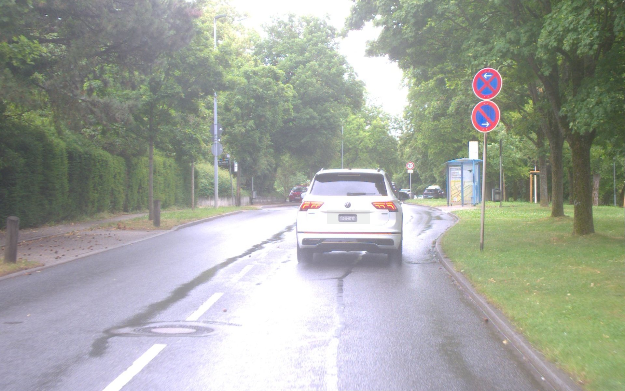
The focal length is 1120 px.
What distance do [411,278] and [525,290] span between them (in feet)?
10.1

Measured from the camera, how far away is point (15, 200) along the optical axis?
86.2 ft

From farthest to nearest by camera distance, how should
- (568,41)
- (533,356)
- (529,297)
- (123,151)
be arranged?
(123,151) > (568,41) > (529,297) > (533,356)

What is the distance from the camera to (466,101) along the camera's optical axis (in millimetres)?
46938

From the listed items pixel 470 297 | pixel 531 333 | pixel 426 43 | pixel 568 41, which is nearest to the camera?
pixel 531 333

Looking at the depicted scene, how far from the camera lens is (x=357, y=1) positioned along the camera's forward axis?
25.7 metres

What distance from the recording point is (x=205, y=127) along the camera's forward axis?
43.8m

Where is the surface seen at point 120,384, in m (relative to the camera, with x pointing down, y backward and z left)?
(1.37, -8.00, 1.36)

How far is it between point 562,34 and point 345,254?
19.7 ft

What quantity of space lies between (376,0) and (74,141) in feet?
34.6

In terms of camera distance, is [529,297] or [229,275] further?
[229,275]

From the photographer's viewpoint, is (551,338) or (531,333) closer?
(551,338)

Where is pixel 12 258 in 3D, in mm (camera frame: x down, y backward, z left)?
(1090, -18273, 4878)

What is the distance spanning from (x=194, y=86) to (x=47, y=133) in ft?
21.8

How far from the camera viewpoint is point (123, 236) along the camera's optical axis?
84.9 ft

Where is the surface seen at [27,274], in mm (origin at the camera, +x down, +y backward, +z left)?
(1221, -16569, 4200)

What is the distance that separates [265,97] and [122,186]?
17412 mm

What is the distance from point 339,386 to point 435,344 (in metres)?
2.39

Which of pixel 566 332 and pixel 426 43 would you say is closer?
pixel 566 332

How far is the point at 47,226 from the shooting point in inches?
1105

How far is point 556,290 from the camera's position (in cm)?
1362

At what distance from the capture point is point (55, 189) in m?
30.1

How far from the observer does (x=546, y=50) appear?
69.3 ft
